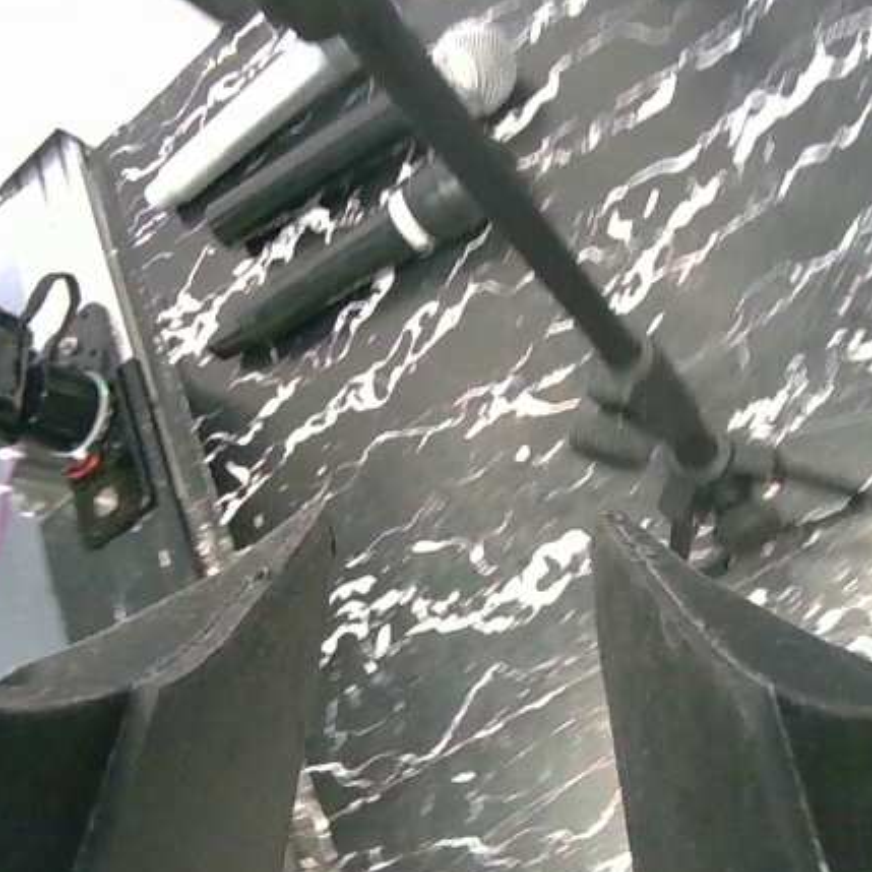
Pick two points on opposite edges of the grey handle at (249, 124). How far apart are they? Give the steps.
Physical size ≈ 3.4 cm
Edge pixels: (231, 100), (261, 140)
Size in the image = √((261 − 231)² + (140 − 100)²) = 50 px
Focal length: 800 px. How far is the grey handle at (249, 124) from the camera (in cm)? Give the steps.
Distance = focal length × physical size / size in the image = 800 × 3.4 / 50 = 54.4 cm
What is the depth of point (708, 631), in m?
0.088
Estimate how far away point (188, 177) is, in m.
0.590
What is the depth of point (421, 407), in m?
0.461
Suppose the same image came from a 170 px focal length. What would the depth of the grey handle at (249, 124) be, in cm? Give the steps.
Distance = focal length × physical size / size in the image = 170 × 3.4 / 50 = 11.6 cm
